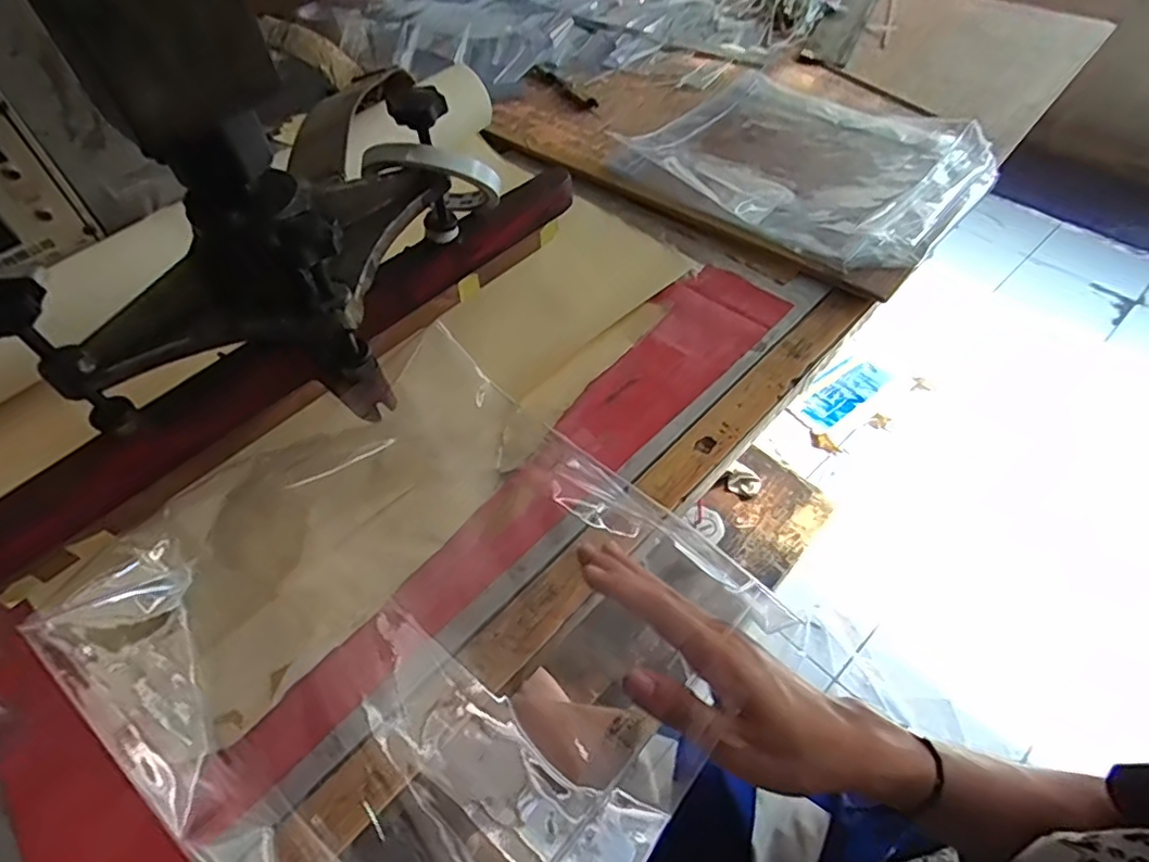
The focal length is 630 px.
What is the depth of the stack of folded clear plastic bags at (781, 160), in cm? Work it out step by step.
Opposite edges: (617, 135), (962, 217)
True span ≈ 36.5 cm
Span in pixels = √((962 - 617)² + (217 - 135)²) = 355 px
Distance = focal length × true span / span in pixels = 630 × 36.5 / 355 = 64.8 cm
